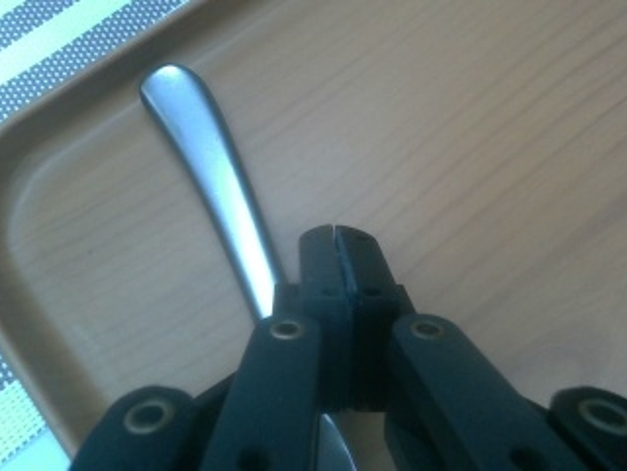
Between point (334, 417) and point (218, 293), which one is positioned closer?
point (334, 417)

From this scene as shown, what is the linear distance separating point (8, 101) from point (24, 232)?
45mm

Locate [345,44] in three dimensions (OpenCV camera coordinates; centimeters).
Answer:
(1.0, -6.0, 13.4)

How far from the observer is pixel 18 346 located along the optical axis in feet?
0.319

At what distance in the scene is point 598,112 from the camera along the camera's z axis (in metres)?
0.135

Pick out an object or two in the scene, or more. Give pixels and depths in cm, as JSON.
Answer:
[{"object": "metal utensil handle", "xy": [204, 163], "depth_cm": 11.7}]

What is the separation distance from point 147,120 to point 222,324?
0.206 ft

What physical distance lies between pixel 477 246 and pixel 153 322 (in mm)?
90

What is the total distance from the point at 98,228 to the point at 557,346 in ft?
0.417

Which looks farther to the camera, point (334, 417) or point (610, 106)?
point (610, 106)

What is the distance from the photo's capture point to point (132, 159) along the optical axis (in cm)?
11.8

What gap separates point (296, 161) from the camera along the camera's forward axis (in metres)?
0.123

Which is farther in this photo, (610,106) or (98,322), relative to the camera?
(610,106)

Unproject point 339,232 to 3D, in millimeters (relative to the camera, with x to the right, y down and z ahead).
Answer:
(6, -1, 94)

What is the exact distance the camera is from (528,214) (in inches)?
4.89

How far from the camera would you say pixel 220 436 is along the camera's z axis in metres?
0.050

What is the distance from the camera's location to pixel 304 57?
0.131m

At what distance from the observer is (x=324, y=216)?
0.392 feet
